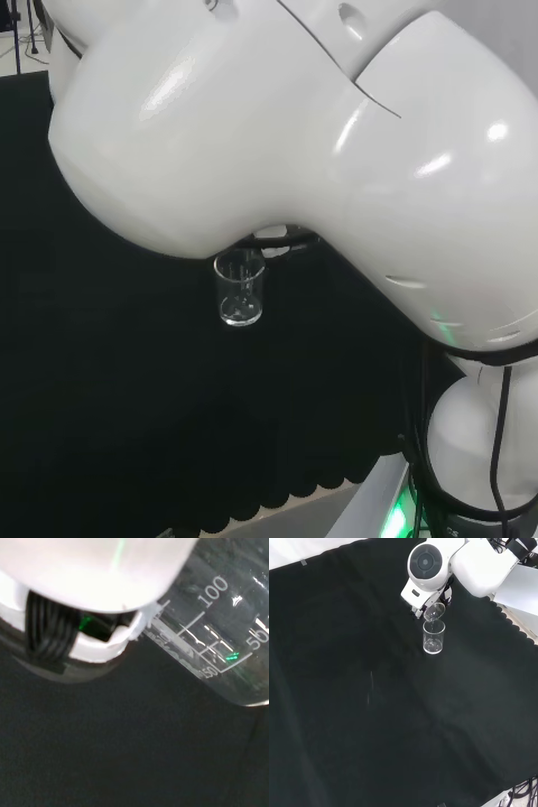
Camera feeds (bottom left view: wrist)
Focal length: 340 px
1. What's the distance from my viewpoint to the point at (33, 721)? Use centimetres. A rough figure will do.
23 cm
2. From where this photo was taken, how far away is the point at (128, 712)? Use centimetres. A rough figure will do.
26 cm
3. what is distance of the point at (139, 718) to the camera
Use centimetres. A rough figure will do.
26 cm
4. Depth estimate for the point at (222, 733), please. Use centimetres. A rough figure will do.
28 cm
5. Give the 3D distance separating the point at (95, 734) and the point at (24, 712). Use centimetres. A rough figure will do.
5 cm
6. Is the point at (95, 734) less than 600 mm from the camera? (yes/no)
yes
